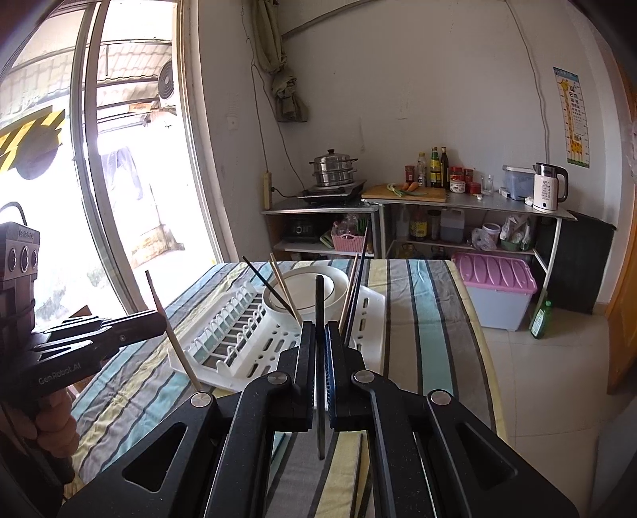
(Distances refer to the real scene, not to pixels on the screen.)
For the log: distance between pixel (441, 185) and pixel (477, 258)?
My estimate is 0.50 m.
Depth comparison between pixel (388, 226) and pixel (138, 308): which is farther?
The more distant is pixel (388, 226).
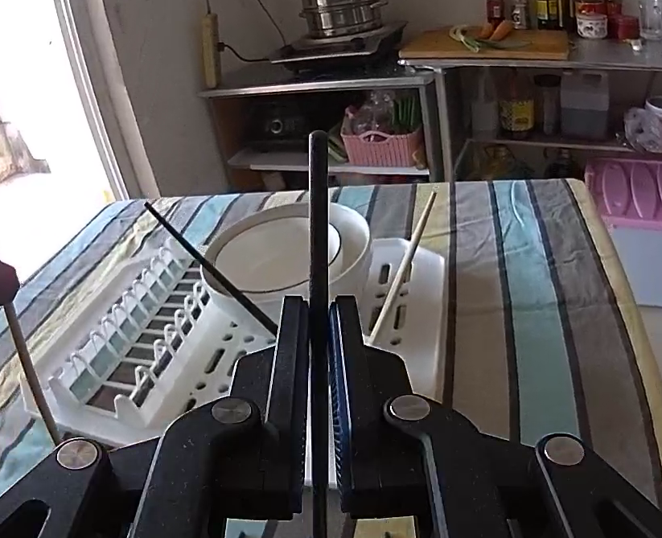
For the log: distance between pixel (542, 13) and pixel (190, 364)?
My estimate is 1.43 m.
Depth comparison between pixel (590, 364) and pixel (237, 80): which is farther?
The more distant is pixel (237, 80).
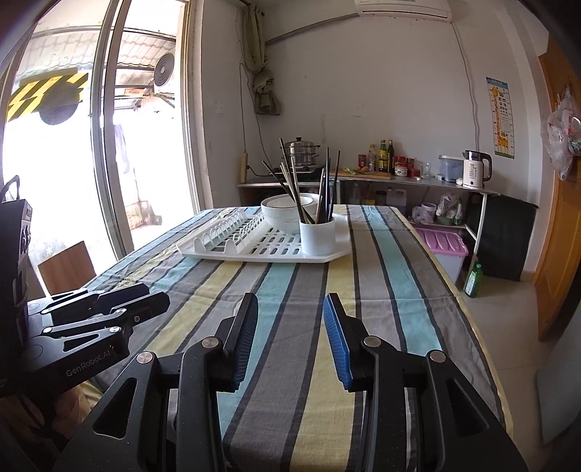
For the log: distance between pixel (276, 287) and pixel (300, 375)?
My estimate is 0.16 m.
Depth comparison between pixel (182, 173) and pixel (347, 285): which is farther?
The more distant is pixel (182, 173).
